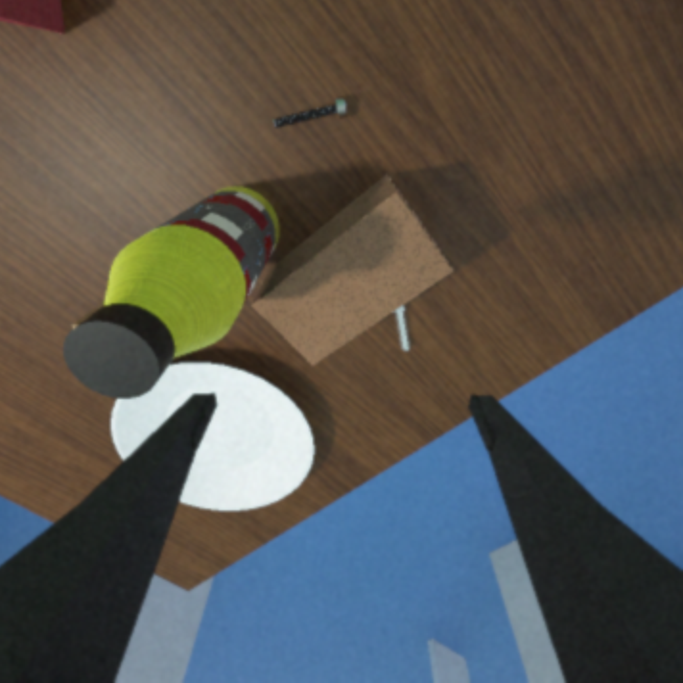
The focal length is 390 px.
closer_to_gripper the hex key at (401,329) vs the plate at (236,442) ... hex key
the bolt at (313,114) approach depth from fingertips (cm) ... 16.6
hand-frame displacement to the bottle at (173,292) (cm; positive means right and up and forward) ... (-6.2, +1.7, +3.9)
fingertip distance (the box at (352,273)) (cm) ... 11.3
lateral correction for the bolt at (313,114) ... left
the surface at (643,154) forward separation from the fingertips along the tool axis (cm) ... 17.1
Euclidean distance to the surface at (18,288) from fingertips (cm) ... 30.7
